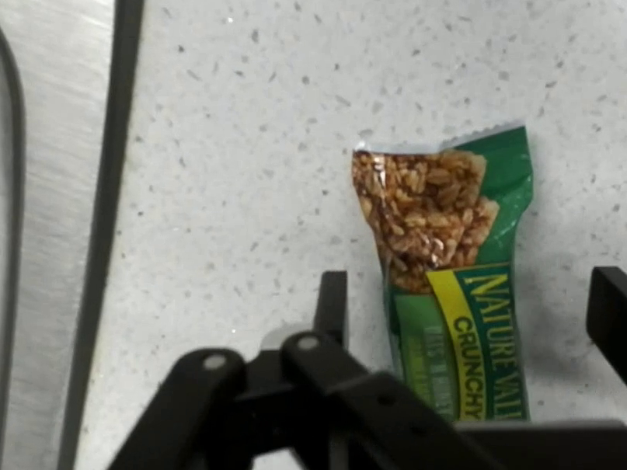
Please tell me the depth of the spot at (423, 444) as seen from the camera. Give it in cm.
about 8.3 centimeters
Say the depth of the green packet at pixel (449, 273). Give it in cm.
about 16.1 centimeters
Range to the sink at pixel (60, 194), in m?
about 0.200 meters
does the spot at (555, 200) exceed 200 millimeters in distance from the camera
no
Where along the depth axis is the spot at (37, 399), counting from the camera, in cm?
about 22.6 centimeters
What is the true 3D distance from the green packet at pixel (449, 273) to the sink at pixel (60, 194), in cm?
about 13.2 centimeters
